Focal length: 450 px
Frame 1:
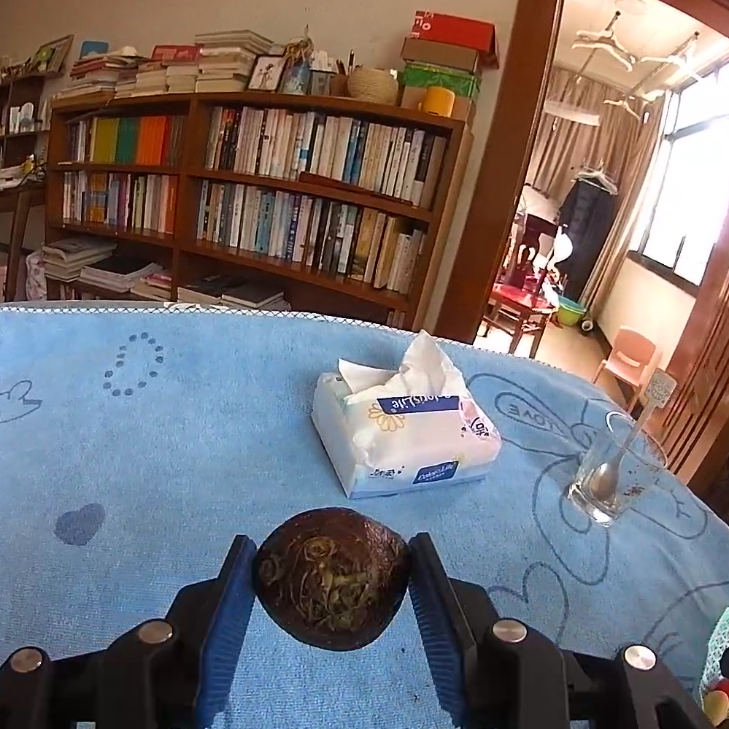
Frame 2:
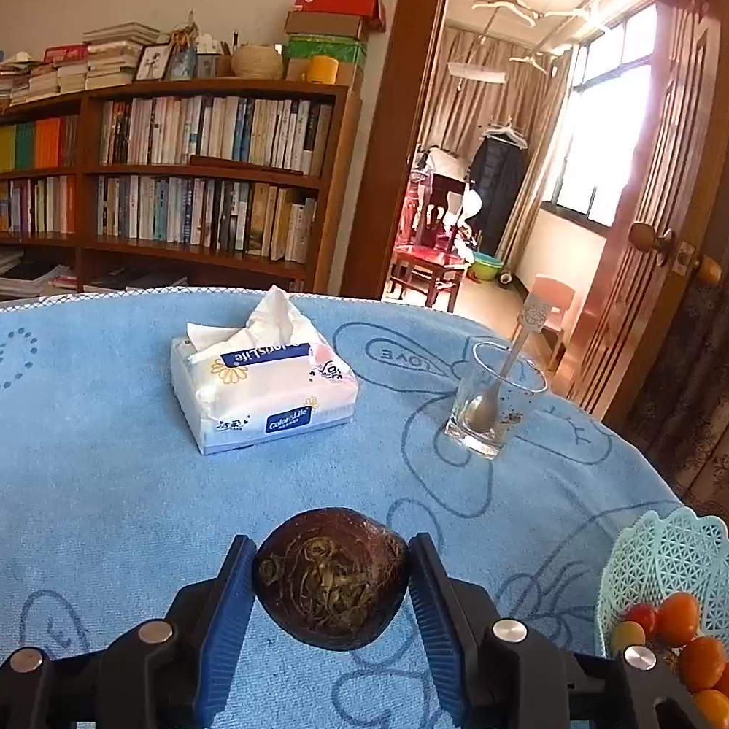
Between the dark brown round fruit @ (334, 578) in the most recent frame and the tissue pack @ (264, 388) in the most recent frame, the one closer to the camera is the dark brown round fruit.
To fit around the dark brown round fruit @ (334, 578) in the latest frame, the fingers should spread 4 cm.
